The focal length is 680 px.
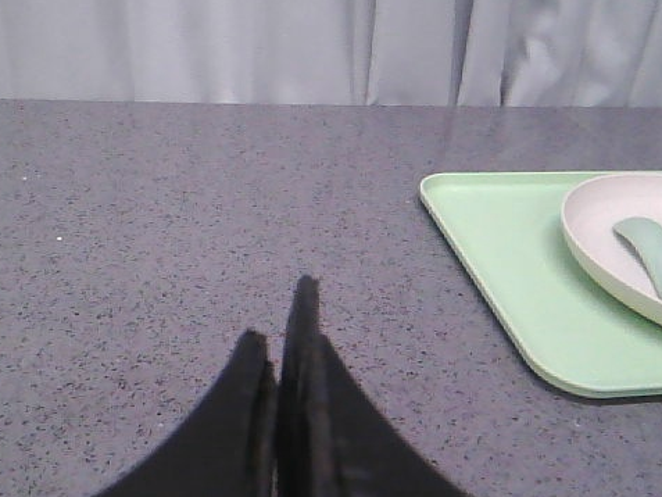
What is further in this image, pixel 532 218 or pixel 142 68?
pixel 142 68

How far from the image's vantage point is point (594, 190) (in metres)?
0.57

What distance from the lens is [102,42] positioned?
2.253 feet

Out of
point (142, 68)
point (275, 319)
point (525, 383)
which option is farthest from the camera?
point (142, 68)

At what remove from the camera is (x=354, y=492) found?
0.07 meters

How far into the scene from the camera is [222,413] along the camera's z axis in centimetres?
9.1

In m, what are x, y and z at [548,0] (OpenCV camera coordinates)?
(0.239, -0.273, 0.762)

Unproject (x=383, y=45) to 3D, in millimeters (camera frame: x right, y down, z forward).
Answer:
(57, -222, 742)

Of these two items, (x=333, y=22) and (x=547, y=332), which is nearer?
(x=547, y=332)

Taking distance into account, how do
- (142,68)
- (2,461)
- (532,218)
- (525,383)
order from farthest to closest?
(142,68) > (532,218) > (525,383) > (2,461)

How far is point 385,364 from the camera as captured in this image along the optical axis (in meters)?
0.41

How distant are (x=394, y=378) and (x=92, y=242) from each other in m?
0.24

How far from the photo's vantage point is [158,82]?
0.72m

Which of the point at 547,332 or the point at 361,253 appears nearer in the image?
the point at 547,332

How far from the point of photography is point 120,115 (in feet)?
2.25

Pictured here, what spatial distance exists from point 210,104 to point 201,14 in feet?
0.31

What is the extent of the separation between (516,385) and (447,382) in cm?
4.0

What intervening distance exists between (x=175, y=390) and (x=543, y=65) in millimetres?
613

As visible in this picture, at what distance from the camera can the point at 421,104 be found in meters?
0.79

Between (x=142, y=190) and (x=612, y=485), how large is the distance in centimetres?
39.6

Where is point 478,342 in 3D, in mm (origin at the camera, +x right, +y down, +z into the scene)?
(91, 58, 432)

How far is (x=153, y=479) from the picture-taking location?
7.2 cm

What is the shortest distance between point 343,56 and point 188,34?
17.0 cm
